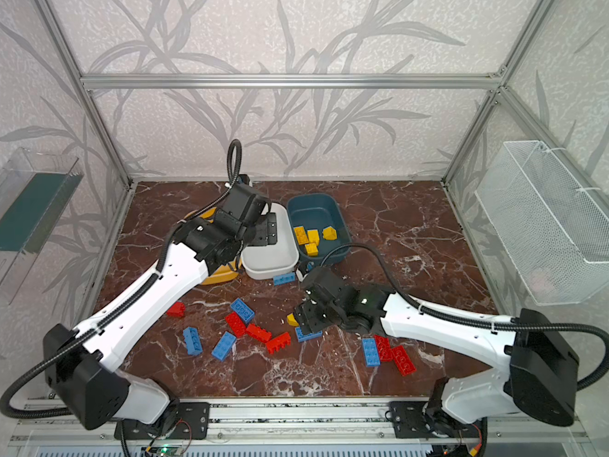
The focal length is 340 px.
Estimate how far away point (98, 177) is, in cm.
110.0
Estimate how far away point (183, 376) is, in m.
0.815
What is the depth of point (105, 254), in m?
1.082
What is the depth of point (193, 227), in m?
0.528
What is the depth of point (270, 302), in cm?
93.1
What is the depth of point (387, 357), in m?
0.830
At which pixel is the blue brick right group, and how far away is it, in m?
(370, 350), 0.839 m
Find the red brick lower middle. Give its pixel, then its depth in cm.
(278, 344), 83.9 cm
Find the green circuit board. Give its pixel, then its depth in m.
(167, 454), 0.711 m
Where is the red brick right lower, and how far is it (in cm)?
(404, 364), 81.3 cm
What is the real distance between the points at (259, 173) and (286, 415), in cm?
76.1
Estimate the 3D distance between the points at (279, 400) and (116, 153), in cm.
91.2
